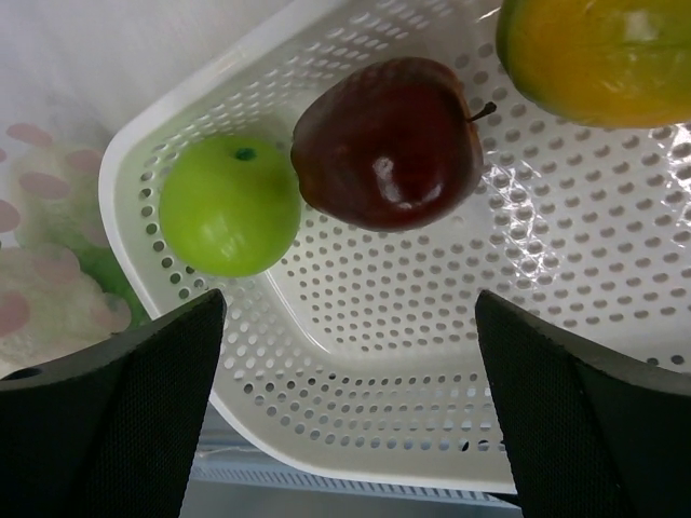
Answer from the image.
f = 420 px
**Taking depth into account, what's the distance between the dark red apple @ (389, 140) and the basket @ (378, 324)? Roughly is fine.**
16cm

**What's the grasp width for the dark red apple? Roughly is fine.**
8cm

